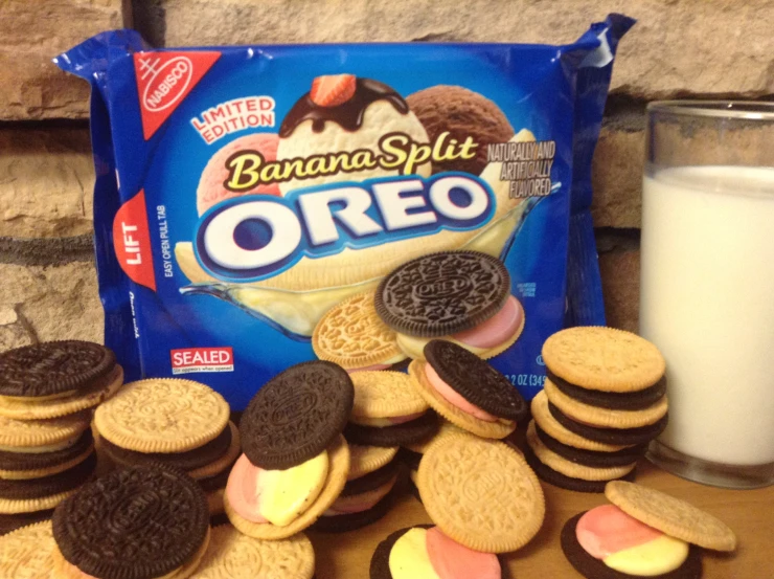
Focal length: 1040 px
Query: what depth is the surface at (667, 156) at
Report lengths in cm.
Result: 40
Query: The surface at (57, 113) or the cookie with pink and yellow filling at (291, 451): which one is nearer the camera?
Result: cookie with pink and yellow filling at (291, 451)
Query: please estimate depth for the blue oreo package at (340, 199)
Report lengths in cm.
Result: 41
